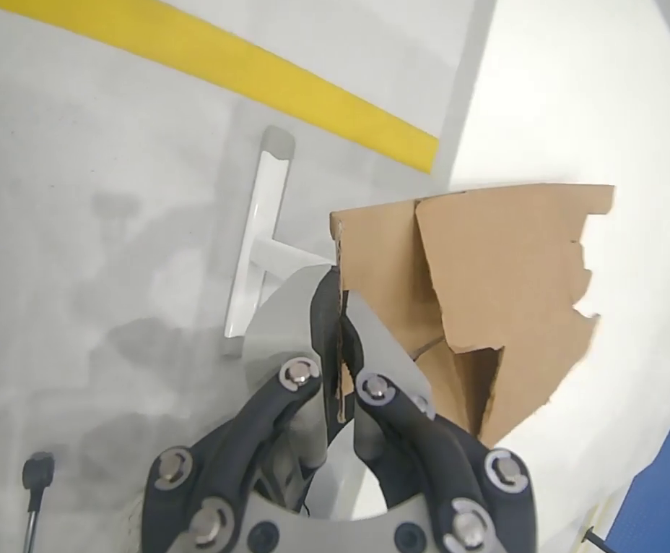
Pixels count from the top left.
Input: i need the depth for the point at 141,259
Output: Somewhere near 26.2 inches.
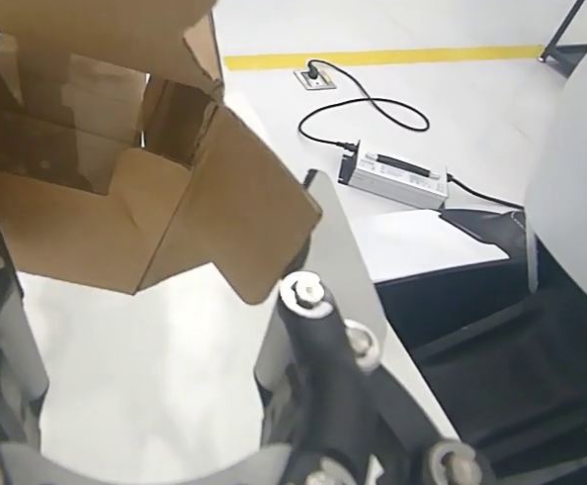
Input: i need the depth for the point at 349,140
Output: Somewhere near 62.1 inches.
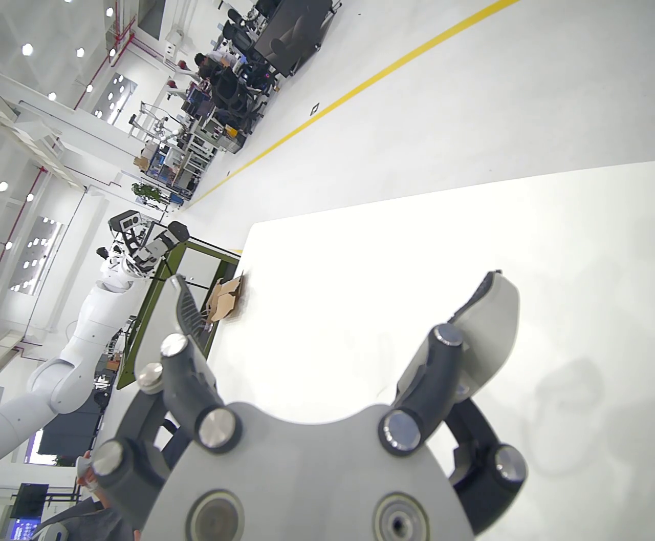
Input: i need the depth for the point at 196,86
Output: Somewhere near 131.5 inches.
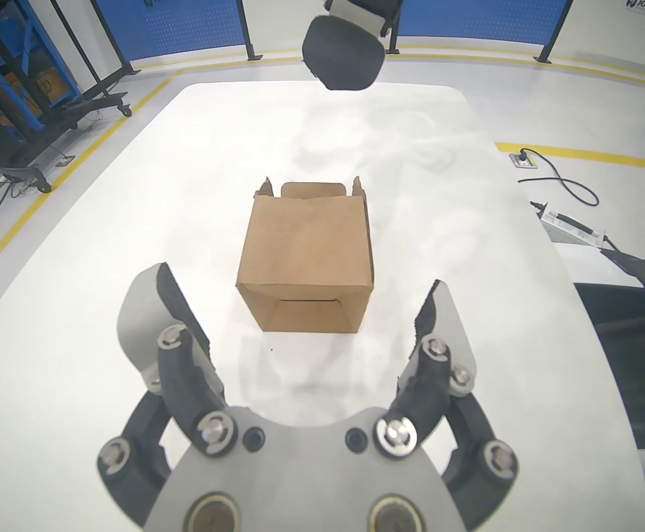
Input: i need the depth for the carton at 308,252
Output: Somewhere near 5.6 inches.
